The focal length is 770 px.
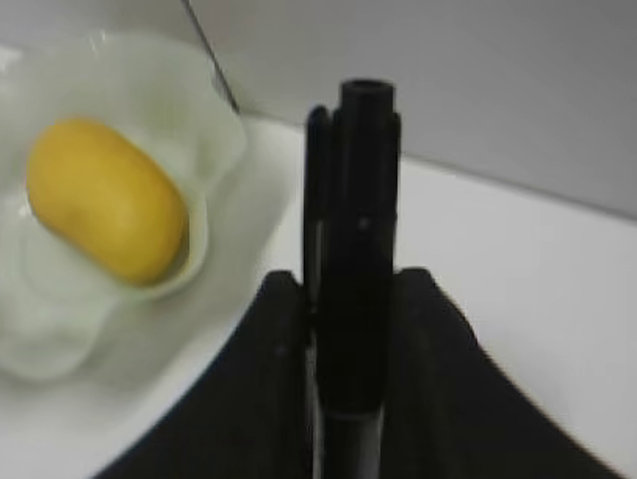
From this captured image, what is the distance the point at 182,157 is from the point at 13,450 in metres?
0.192

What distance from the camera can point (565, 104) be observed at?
0.344 m

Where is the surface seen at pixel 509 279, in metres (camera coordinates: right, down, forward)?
(0.096, 0.020, 0.383)

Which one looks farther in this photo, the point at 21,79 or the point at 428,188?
the point at 21,79

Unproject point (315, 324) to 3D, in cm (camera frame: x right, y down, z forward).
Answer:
(0.0, 1.2, 11.4)

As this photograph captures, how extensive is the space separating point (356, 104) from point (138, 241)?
338 mm

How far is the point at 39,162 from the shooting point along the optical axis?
451mm

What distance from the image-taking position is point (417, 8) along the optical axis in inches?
13.56

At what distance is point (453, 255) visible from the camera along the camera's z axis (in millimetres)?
399

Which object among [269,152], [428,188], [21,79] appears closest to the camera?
[428,188]

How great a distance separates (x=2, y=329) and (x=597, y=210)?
1.093 feet

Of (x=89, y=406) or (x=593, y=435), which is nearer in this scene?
(x=593, y=435)

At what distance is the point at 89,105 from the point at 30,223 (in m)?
0.086

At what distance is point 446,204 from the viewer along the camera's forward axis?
417mm

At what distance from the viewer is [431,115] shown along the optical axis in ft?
1.313

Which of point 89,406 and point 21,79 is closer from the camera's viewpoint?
point 89,406

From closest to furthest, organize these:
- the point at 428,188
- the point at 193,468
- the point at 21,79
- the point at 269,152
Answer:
the point at 193,468, the point at 428,188, the point at 269,152, the point at 21,79

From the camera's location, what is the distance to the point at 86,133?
45.4cm

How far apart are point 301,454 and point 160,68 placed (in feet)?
1.363

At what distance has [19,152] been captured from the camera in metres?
0.516

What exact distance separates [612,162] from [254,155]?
0.696ft

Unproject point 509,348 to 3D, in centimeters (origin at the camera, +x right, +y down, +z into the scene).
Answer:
(9.0, 5.1, 36.6)

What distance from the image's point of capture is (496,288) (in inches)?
15.06
